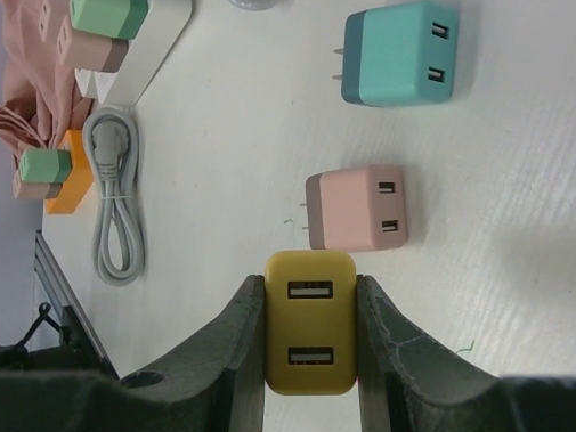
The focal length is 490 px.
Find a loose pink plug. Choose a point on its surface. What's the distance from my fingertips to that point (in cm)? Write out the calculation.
Where the fingertips would meet: at (312, 284), depth ≈ 15.0 cm
Loose pink plug: at (355, 210), depth ≈ 22.9 cm
Ahead = object depth − fingertip depth = 22.9 − 15.0 = 7.9 cm
Right of the fingertips ≈ 1.9 cm
Down from the fingertips ≈ -2.5 cm
Distance = √(ahead² + right² + down²) = √(7.9² + 1.9² + (-2.5)²) = 8.5 cm
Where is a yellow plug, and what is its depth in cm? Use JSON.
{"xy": [310, 320], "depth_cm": 13.3}
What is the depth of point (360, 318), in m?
0.110
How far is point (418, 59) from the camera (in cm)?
19.9
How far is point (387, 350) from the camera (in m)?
0.089
